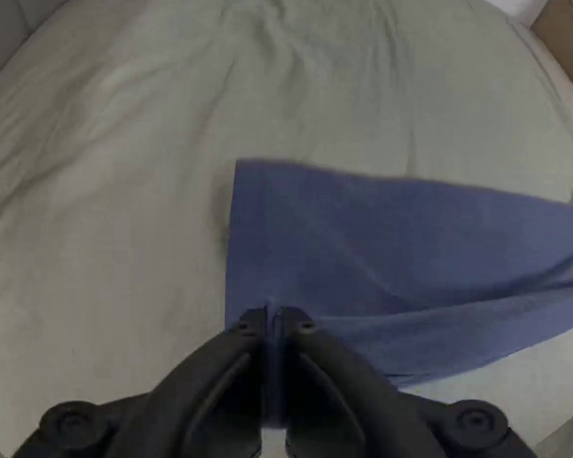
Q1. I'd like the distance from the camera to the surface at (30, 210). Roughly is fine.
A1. Its depth is about 0.16 metres.

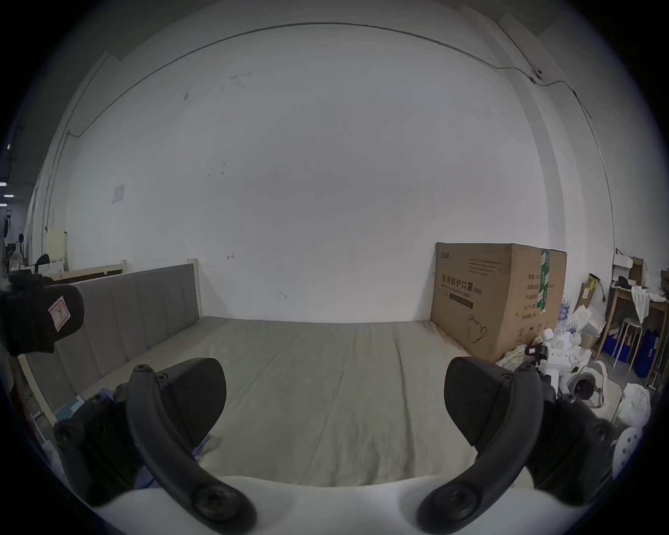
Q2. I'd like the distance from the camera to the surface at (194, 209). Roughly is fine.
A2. Its depth is about 1.05 metres.

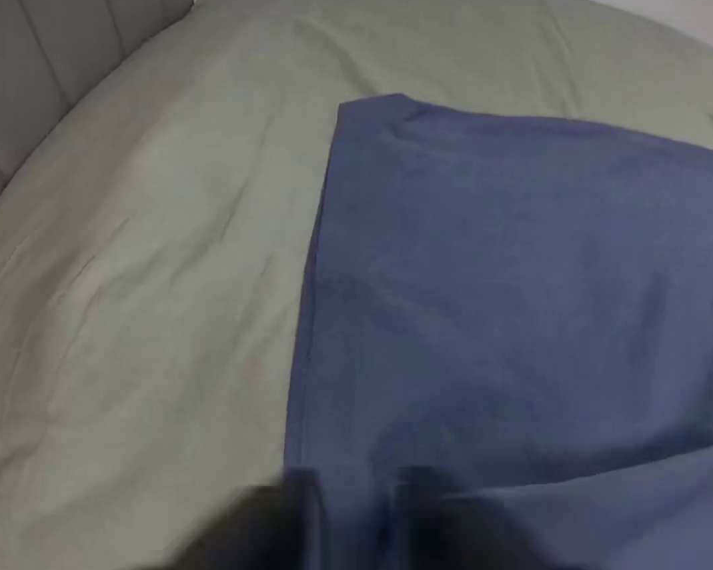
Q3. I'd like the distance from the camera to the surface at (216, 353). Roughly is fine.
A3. Its depth is about 0.17 metres.

